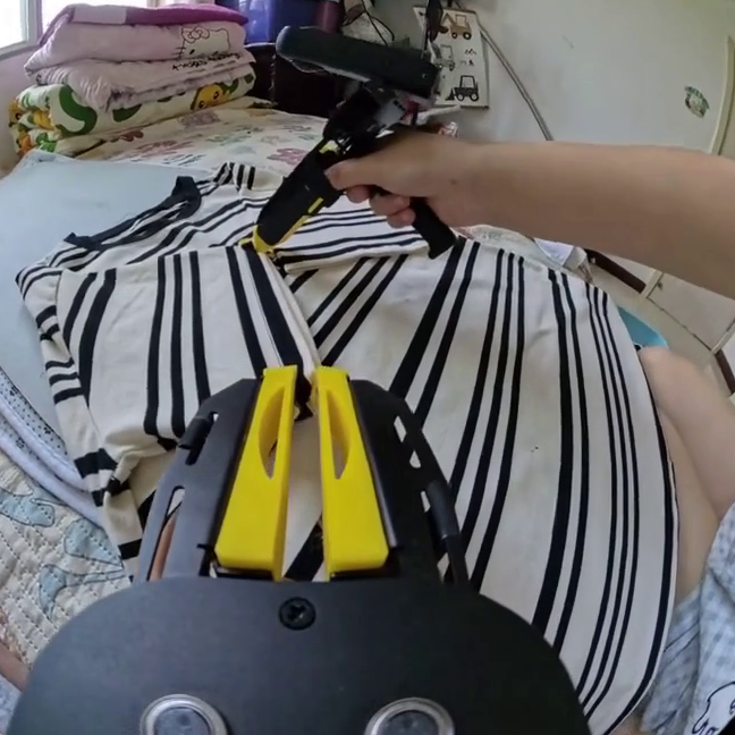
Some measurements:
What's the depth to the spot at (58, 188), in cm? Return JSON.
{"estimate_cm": 39.0}
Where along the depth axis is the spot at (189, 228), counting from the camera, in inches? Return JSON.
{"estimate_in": 12.4}
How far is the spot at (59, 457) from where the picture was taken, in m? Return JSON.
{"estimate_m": 0.145}
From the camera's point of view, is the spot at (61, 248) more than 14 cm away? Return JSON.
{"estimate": true}
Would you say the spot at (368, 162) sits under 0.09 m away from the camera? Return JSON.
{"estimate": false}
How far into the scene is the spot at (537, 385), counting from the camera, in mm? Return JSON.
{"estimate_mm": 275}
